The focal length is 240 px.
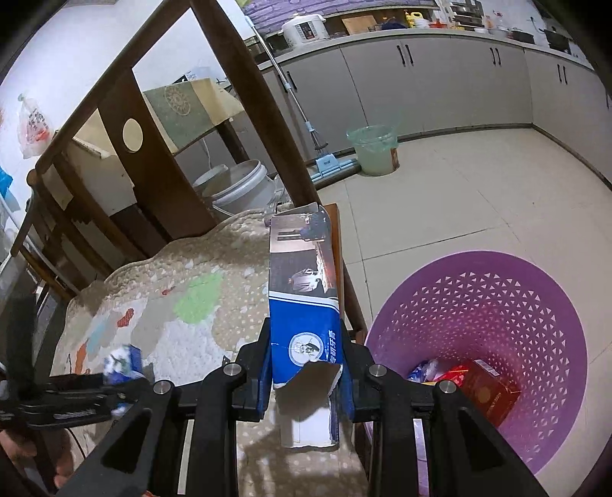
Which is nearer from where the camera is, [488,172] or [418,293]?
[418,293]

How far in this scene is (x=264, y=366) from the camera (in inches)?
3.32

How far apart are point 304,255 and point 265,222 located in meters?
0.217

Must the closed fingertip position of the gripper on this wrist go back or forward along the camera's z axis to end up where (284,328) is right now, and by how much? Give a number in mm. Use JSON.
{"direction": "back", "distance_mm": 35}

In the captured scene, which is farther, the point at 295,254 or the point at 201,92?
the point at 201,92

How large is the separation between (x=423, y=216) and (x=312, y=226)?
2.754 feet

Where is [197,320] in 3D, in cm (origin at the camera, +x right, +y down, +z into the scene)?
(-11.6, 6.3, 23.9)

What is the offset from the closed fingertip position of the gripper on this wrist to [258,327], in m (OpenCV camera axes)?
(-0.039, 0.019, 0.071)

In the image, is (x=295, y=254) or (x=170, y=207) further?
(x=170, y=207)

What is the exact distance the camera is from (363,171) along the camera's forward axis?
1155mm

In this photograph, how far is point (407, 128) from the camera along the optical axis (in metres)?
1.220

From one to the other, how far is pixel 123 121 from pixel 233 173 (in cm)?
83.4

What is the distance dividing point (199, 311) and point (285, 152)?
0.200 m

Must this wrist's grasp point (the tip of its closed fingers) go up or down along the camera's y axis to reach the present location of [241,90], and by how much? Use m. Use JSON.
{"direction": "up", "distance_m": 0.201}

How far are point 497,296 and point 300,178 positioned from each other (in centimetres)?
25.6

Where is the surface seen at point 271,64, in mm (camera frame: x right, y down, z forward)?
(-169, -1116, 952)

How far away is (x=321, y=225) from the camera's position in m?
0.131

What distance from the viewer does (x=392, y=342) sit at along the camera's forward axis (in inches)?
8.51

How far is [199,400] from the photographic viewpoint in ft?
0.197

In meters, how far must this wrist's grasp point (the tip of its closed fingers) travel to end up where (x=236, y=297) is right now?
0.133

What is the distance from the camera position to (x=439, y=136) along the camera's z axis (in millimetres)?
1209

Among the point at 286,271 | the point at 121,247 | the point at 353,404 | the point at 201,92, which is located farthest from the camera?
the point at 201,92

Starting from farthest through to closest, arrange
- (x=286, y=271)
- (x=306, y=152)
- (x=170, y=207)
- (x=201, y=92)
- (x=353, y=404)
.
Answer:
(x=306, y=152) → (x=201, y=92) → (x=170, y=207) → (x=286, y=271) → (x=353, y=404)

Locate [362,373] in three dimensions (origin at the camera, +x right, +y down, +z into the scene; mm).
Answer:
(23, 41, 79)

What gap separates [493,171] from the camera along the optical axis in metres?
0.816

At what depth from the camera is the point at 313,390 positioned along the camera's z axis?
82 mm

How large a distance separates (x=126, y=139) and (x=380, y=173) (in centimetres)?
112.3
